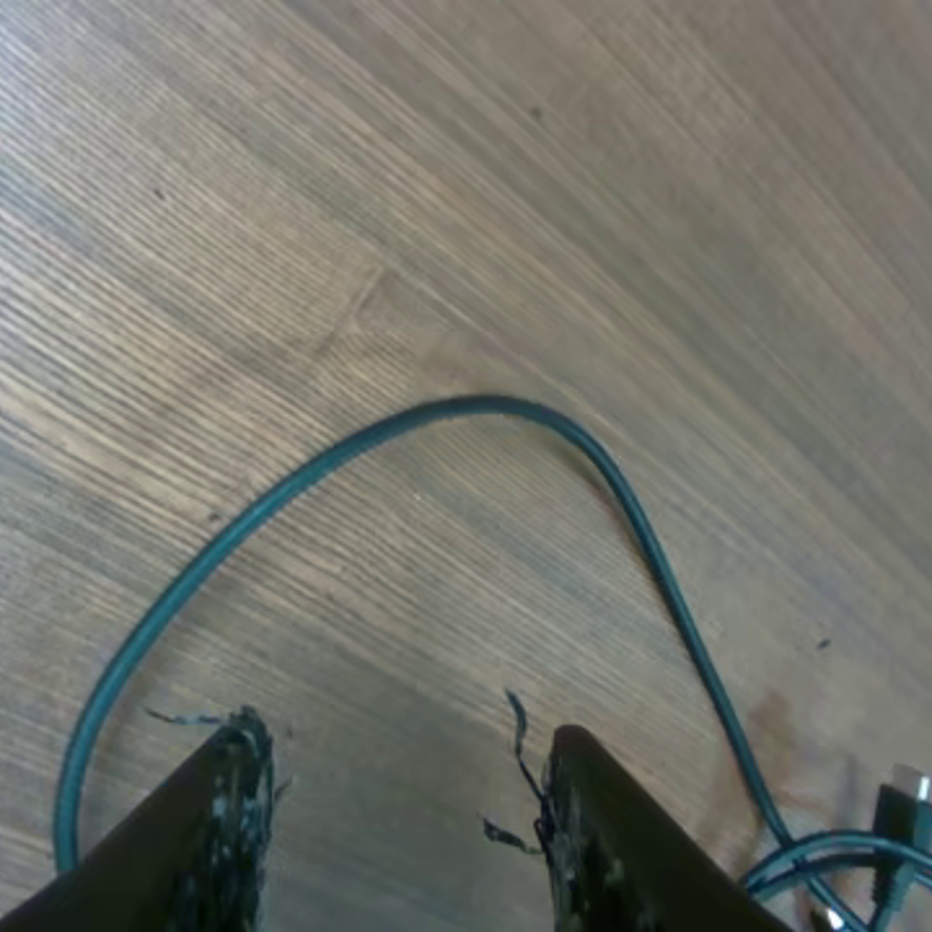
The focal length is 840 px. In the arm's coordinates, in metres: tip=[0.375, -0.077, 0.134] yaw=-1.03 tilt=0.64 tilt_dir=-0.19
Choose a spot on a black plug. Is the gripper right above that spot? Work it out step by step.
Black plug: pixel (902, 819)
Spot straight below the gripper: (174, 595)
Gap right in the image ≈ 0.287 m
Gap up in the image ≈ -0.106 m
Image right, in the arm's axes = (cos(yaw), sin(yaw)) = (cos(-1.03), sin(-1.03)) = (0.515, -0.857)
Image up, in the arm's axes = (-sin(yaw), cos(yaw)) = (0.857, 0.515)
Move = gap right * image right + gap up * image up = 0.287 * (0.515, -0.857) + (-0.106) * (0.857, 0.515) = (0.057, -0.301) m
Goal = tip + move = (0.375, -0.077) + (0.057, -0.301) = (0.432, -0.378) m
Length of the move = sqrt(0.057^2 + (-0.301)^2) = 0.306 m
Lined up (within 0.02 m)? 0.306 >= 0.02, so no
